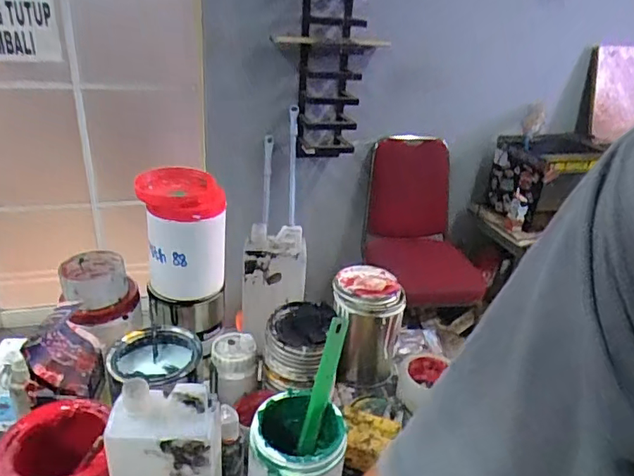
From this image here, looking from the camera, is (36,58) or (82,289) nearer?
(82,289)

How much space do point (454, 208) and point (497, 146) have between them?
33.6 cm

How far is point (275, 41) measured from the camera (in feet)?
5.230

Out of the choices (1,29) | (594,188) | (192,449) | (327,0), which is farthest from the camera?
(327,0)

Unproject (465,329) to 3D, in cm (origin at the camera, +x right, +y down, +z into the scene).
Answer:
(68.2, 41.7, 234.5)

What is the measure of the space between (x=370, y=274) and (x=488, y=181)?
5.118 feet

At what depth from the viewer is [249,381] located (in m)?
0.697

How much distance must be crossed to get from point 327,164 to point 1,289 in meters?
1.413

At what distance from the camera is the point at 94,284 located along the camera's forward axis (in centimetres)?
66.0

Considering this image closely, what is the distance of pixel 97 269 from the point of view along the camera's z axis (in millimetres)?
730

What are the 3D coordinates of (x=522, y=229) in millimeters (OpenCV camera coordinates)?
(828, -35, 2066)

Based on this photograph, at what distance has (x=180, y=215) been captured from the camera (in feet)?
2.099

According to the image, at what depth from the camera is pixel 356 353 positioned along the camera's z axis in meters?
0.793

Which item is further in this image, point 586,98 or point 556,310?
point 586,98

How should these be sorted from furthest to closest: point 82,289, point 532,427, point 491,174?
point 491,174
point 82,289
point 532,427

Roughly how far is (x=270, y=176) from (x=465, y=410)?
179.5 cm

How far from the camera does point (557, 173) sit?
205.9 centimetres

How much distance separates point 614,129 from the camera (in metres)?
2.357

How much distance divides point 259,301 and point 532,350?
0.594 meters

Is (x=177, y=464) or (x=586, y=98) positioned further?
(x=586, y=98)

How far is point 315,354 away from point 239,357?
0.103 m

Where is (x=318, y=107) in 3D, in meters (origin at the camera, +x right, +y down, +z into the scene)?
(0.004, -0.478, 1.874)

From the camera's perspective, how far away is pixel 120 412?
445 mm
